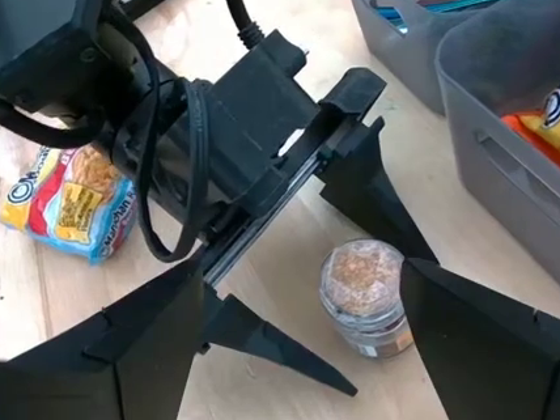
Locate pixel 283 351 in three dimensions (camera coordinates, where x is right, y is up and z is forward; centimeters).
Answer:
(0.1, -6.0, 18.0)

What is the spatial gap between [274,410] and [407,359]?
2.71 inches

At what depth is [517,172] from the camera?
16.9 cm

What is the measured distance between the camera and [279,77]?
0.146 metres

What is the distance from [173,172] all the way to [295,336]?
112 millimetres

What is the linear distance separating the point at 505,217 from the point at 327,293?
101mm

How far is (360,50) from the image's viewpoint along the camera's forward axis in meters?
0.322

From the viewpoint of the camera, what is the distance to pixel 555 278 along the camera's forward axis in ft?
0.645

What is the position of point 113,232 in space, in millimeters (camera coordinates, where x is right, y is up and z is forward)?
(-113, -15, 282)

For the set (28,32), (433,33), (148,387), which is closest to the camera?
(148,387)

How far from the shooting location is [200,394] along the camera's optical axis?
0.224m

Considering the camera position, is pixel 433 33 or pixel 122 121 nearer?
pixel 122 121

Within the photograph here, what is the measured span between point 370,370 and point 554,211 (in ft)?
0.344

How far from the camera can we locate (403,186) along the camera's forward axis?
249 mm

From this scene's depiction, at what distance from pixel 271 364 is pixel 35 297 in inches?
7.46

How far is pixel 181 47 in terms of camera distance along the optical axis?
0.408 metres

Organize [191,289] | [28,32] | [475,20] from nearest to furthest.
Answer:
1. [191,289]
2. [28,32]
3. [475,20]

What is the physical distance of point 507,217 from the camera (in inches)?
8.16

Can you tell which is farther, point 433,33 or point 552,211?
point 433,33

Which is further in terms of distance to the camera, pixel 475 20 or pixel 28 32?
pixel 475 20

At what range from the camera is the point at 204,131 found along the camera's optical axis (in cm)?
13.6

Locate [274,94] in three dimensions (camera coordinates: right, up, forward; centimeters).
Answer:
(-0.2, 4.0, 14.5)

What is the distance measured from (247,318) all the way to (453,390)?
0.102m
